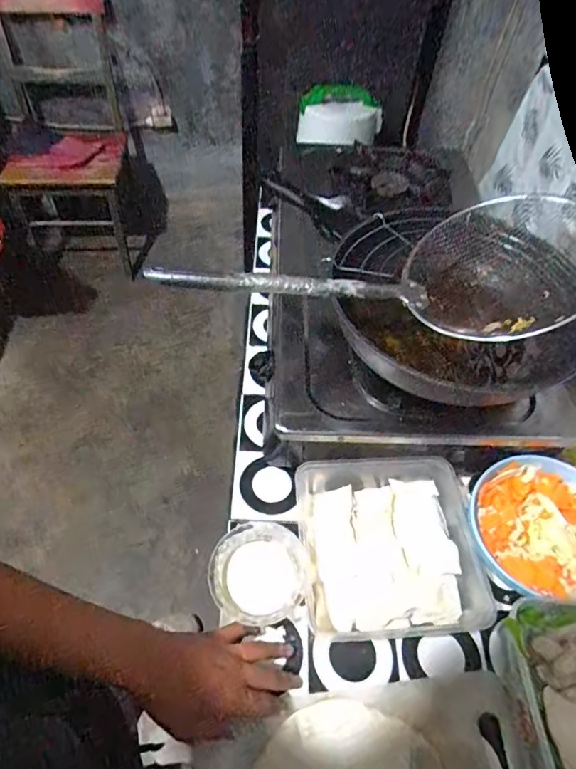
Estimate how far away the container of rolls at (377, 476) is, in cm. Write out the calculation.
Edge pixels: (296, 470), (494, 621)
Physical size ≈ 30.0 cm
Size in pixels = √((494 − 296)² + (621 − 470)²) = 249 px
Focal length ≈ 470 px
Distance from the camera = focal length × physical size ÷ size in pixels = 470 × 30.0 ÷ 249 = 56.6 cm
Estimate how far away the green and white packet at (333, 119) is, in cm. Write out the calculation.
Edge pixels: (298, 116), (382, 116)
Physical size ≈ 26.6 cm
Size in pixels = 382 − 298 = 84 px
Distance from the camera = focal length × physical size ÷ size in pixels = 470 × 26.6 ÷ 84 = 148.8 cm
